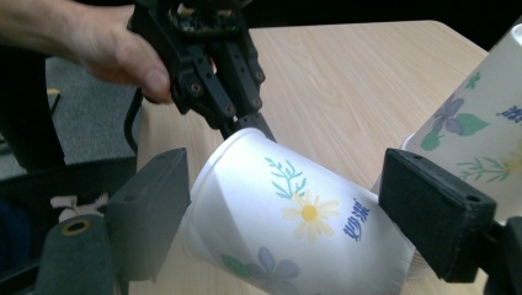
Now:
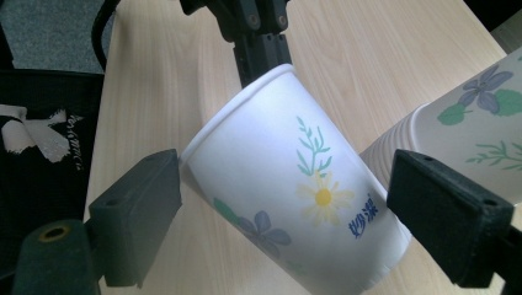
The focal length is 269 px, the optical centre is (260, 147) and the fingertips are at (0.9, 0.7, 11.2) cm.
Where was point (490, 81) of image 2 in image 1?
[451, 108]
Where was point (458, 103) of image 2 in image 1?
[432, 130]
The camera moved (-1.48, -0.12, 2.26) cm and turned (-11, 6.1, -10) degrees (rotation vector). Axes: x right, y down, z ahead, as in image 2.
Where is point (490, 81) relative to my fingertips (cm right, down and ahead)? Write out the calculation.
Same point in image 1: (451, 108)
Lens distortion: small
Corrected for the turn = (451, 108) rotated by (11, -6.1, 10) degrees = (424, 89)
Disparity in x = 424 - 490 = -66 px
Pixels from centre = 424 - 260 = 164 px
Depth = (focal length * move right - pixels from centre * move ahead) / disparity = (269 * (-1.48) - 164 * 2.26) / (-66) = (-398.12 - 370.64) / (-66) = -768.76 / (-66) = 11.6 cm
Right of the camera = (x - centre x) * depth / focal length = (490 - 260) * 11.6 / 269 = 9.9 cm
Down from the camera = (y - centre y) * depth / focal length = (81 - 147) * 11.6 / 269 = -2.8 cm
From the fingertips = (right, down, depth) - fingertips = (9.9, -2.8, 11.6) - (0.9, 0.7, 11.2) = (9.0, -3.5, 0.4) cm
Between the fingers? no
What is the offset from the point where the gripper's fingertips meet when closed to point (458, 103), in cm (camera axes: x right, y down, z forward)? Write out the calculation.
Same point in image 1: (432, 130)
Lens distortion: small
Corrected for the turn = (432, 130) rotated by (11, -6.1, 10) degrees = (402, 107)
Disparity in x = 402 - 458 = -56 px
Pixels from centre = 402 - 260 = 142 px
Depth = (focal length * move right - pixels from centre * move ahead) / disparity = (269 * (-1.48) - 142 * 2.26) / (-56) = (-398.12 - 320.92) / (-56) = -719.04 / (-56) = 12.8 cm
Right of the camera = (x - centre x) * depth / focal length = (458 - 260) * 12.8 / 269 = 9.4 cm
Down from the camera = (y - centre y) * depth / focal length = (103 - 147) * 12.8 / 269 = -2.1 cm
From the fingertips = (right, down, depth) - fingertips = (9.4, -2.1, 12.8) - (0.9, 0.7, 11.2) = (8.5, -2.8, 1.6) cm
Between the fingers? no
